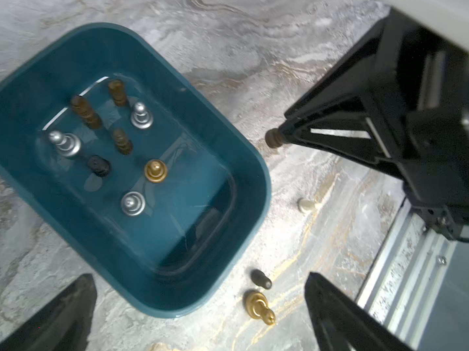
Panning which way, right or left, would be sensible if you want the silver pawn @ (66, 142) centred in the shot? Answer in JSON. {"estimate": "left"}
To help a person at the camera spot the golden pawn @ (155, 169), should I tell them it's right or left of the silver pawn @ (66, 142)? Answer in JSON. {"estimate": "right"}
